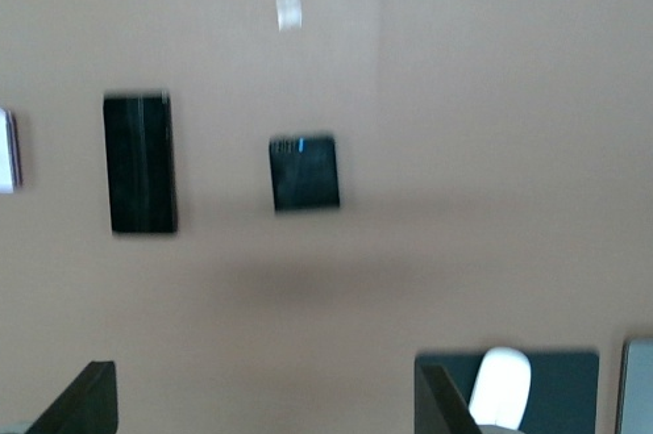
Question: Q: how far are the fingertips from the long slim black phone near x=136, y=119?
A) 0.284 m B) 0.432 m
Answer: B

